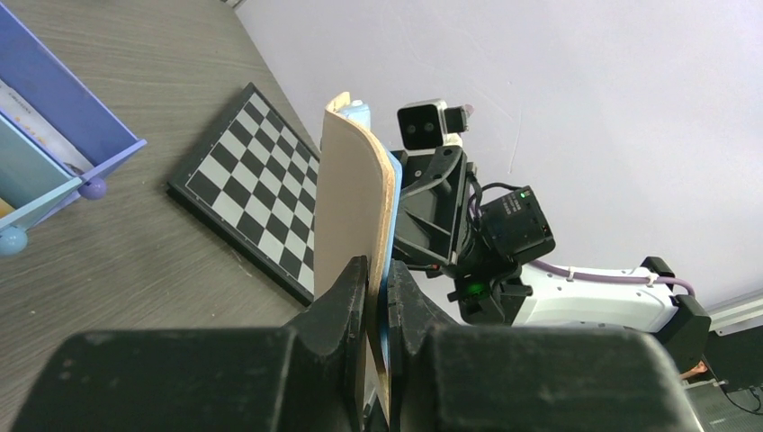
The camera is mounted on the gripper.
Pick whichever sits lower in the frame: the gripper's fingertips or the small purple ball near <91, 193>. The gripper's fingertips.
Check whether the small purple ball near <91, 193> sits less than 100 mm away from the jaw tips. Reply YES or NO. NO.
